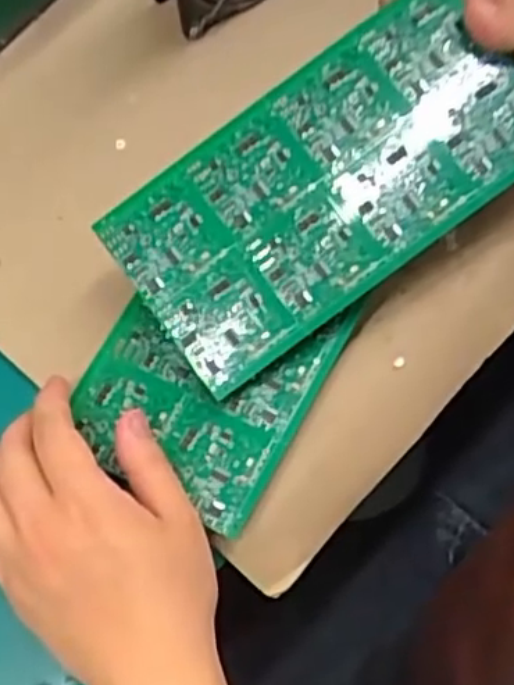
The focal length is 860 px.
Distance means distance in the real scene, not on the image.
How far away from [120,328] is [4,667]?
185 mm

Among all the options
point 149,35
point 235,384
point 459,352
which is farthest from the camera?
point 149,35

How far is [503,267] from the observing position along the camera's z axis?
0.489 m

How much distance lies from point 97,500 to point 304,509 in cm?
11.8

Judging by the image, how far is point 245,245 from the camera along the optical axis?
446 millimetres

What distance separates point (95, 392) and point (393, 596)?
0.259 metres

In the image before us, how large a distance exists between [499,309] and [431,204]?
8.2 cm

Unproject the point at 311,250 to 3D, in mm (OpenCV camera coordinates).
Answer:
(28, -46, 443)

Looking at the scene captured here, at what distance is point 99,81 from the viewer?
53.8 cm

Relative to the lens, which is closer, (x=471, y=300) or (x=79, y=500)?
(x=79, y=500)

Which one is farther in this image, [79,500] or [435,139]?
[435,139]

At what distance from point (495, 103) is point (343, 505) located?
0.713 ft

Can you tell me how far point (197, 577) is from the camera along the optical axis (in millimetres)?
394

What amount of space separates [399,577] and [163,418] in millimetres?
231

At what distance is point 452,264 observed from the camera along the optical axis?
483 millimetres

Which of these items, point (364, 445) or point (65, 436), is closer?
point (65, 436)

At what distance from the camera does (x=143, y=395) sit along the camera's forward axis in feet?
1.474

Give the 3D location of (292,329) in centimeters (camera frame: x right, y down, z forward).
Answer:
(1.8, -0.6, 43.7)

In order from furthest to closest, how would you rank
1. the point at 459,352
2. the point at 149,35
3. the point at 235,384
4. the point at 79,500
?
the point at 149,35 → the point at 459,352 → the point at 235,384 → the point at 79,500

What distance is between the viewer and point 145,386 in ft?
1.479

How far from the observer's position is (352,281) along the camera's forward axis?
0.438 m

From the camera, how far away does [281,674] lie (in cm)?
54.8

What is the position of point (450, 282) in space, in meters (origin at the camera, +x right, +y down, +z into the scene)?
(0.106, -0.032, 0.480)
